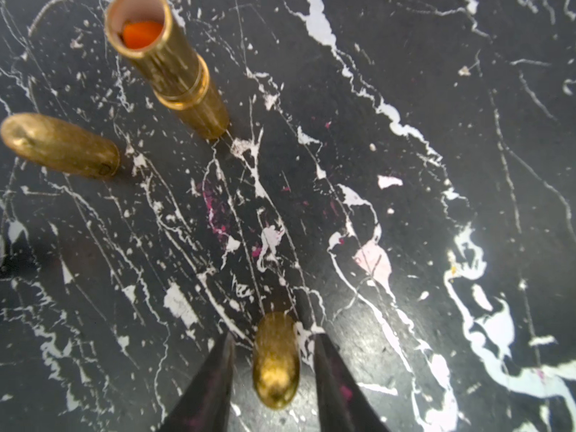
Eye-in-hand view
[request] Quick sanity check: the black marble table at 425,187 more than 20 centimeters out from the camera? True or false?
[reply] False
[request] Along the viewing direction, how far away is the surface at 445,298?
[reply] 11.2 centimeters
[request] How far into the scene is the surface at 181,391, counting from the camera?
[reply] 11.0 centimeters
